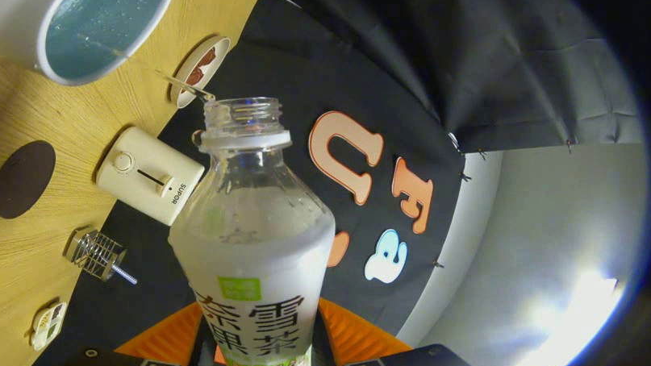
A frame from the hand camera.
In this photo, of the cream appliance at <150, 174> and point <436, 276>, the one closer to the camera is the cream appliance at <150, 174>.
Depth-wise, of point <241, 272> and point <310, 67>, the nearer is point <241, 272>.
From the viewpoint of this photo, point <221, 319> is 8.4 centimetres away.
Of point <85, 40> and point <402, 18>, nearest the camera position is point <85, 40>.
